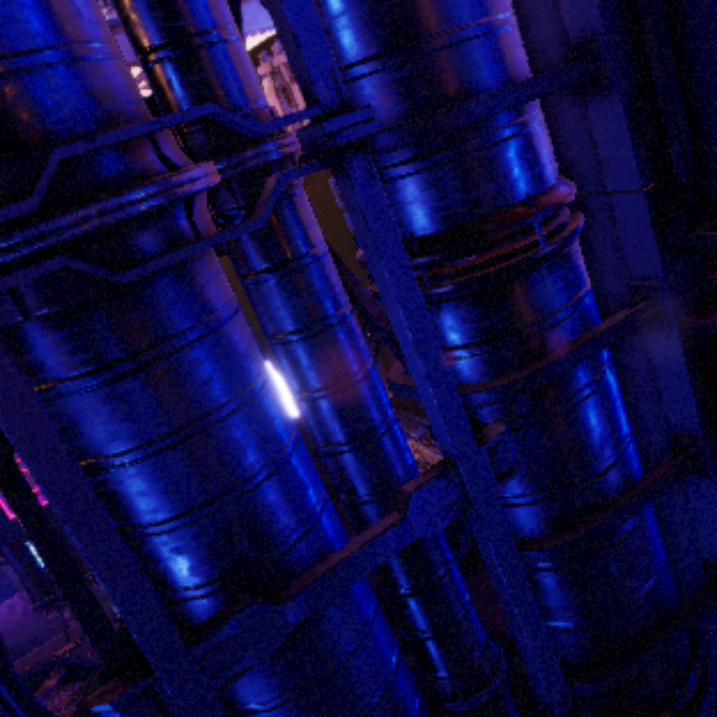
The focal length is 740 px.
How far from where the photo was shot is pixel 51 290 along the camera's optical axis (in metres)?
4.14

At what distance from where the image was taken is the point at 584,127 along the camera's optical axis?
5.77m

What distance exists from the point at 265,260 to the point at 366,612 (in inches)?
103

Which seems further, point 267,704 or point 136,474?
point 267,704

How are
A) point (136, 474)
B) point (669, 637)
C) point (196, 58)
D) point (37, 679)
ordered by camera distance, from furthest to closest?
point (37, 679)
point (669, 637)
point (196, 58)
point (136, 474)

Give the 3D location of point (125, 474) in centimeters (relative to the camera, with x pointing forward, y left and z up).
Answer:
(455, 128, -66)

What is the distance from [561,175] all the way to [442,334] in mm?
1655

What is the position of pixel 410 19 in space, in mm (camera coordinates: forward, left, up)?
(4861, -373, 2244)

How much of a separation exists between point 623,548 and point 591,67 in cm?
404

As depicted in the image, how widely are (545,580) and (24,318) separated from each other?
15.0 feet

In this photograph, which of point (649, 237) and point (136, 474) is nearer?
point (136, 474)

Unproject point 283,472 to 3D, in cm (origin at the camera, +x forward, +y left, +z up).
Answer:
(491, 43, -73)

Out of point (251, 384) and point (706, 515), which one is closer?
point (251, 384)

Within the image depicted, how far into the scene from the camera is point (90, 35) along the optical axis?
4.24 metres

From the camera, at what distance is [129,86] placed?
4.45 m

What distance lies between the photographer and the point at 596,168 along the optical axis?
5.86 meters

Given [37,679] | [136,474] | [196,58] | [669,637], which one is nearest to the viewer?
[136,474]

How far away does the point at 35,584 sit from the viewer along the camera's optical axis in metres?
36.1

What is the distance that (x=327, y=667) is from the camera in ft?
16.8

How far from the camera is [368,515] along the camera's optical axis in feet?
20.1

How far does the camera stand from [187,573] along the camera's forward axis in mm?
4755

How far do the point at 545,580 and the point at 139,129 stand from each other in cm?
481

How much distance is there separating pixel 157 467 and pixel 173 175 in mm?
1652
